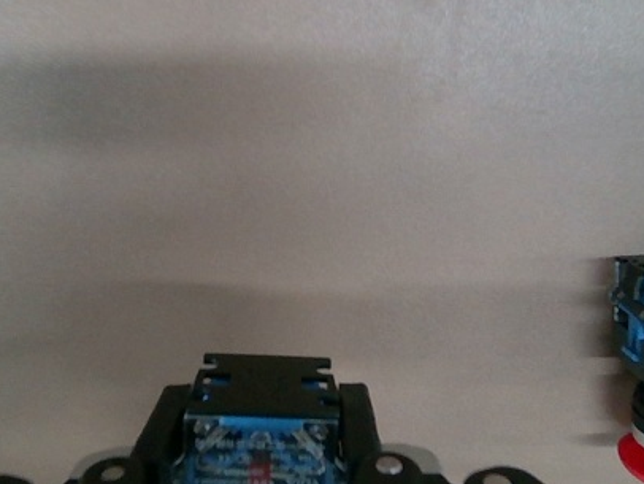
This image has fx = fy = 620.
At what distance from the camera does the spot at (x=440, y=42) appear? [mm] Approx. 199mm
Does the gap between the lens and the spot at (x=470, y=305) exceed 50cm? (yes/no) No
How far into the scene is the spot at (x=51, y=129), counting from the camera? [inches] Approx. 8.2in
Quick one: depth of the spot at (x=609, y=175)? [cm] Approx. 21.3cm
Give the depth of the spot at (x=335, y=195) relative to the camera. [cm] Approx. 21.5cm
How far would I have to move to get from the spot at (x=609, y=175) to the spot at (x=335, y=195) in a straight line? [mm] Approx. 95mm
